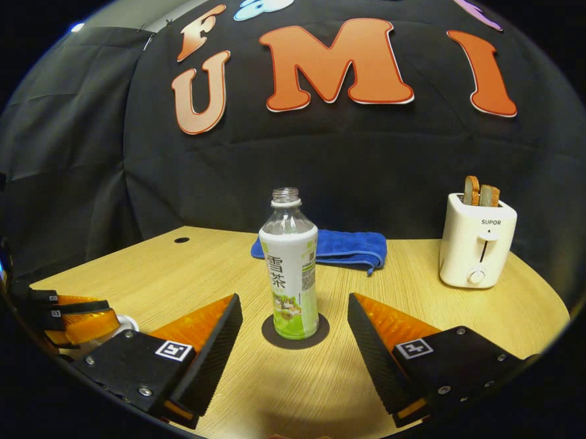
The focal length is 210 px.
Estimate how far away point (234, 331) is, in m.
0.114
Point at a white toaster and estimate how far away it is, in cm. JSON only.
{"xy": [464, 253], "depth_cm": 24.9}
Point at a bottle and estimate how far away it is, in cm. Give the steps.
Pixel: (288, 233)
Edge pixels: (266, 263), (315, 263)
Span in the image = 315 − 266 = 49 px
Real span ≈ 4.6 cm
Depth = focal length × real span / span in the image = 210 × 4.6 / 49 = 19.7 cm
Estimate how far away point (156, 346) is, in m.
0.059
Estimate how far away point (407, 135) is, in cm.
39.0
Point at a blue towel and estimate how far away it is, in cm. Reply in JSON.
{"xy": [344, 248], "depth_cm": 41.6}
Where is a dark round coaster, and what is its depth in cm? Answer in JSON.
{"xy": [282, 342], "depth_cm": 21.9}
